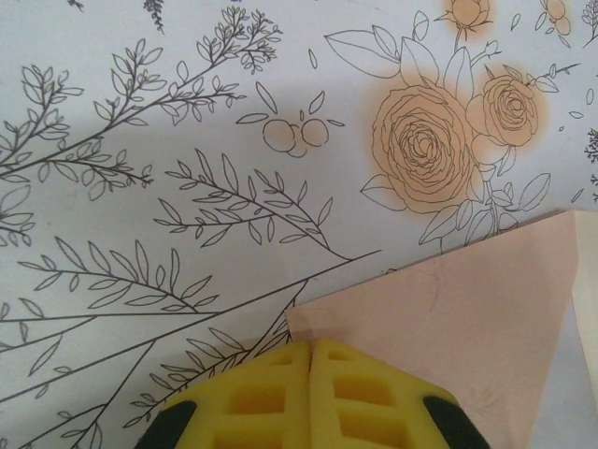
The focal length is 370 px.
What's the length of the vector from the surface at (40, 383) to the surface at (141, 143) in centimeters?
A straight line from the surface at (40, 383) to the surface at (141, 143) would be 5.6cm long.
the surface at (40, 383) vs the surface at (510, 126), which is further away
Of the two, the surface at (40, 383) and the surface at (510, 126), the farther is the surface at (510, 126).
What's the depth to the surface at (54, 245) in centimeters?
Looking through the camera, the surface at (54, 245) is about 7.9cm away.
